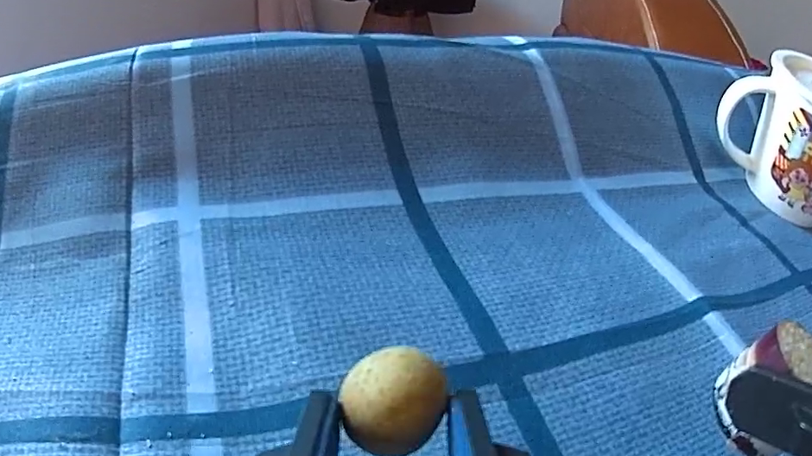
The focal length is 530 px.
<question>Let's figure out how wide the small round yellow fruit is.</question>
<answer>~0.024 meters.</answer>
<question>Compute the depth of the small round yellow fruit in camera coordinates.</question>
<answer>~0.112 meters.</answer>
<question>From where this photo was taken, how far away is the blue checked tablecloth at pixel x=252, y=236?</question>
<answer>~0.222 meters.</answer>
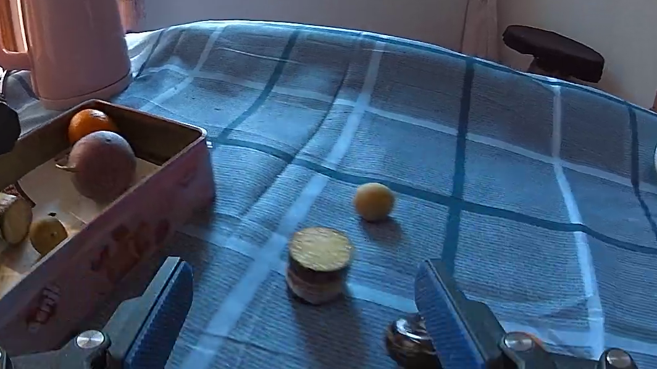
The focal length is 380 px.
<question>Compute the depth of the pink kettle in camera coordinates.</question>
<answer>~0.356 meters.</answer>
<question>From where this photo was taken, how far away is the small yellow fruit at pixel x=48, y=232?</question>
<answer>~0.199 meters.</answer>
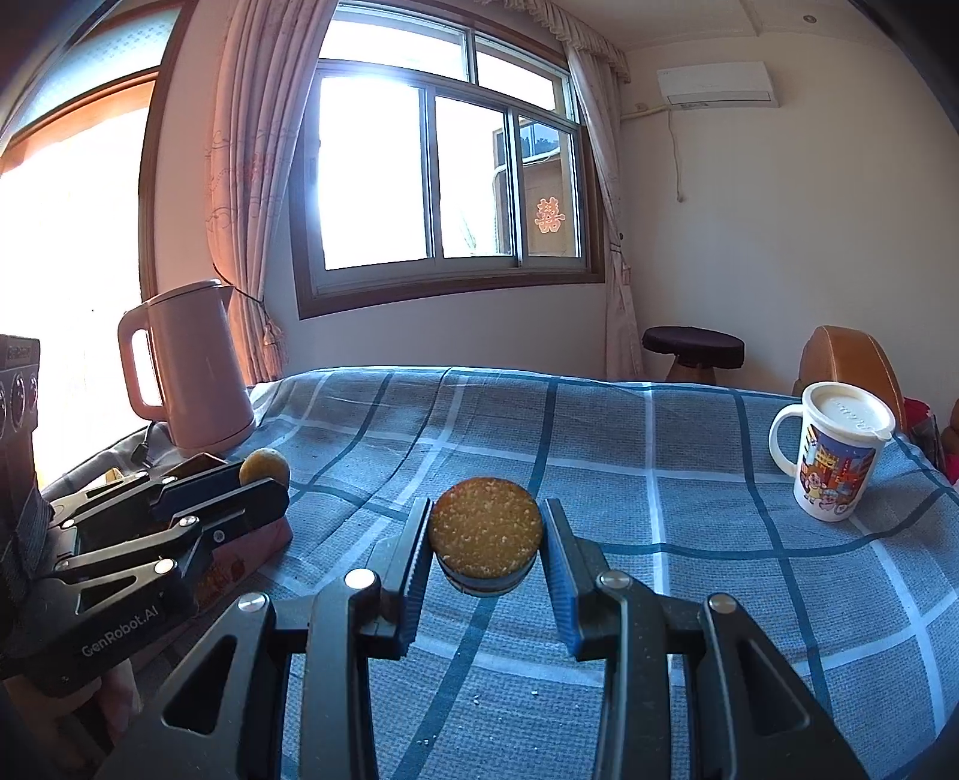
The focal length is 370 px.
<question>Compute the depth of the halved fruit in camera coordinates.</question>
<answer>~0.103 meters.</answer>
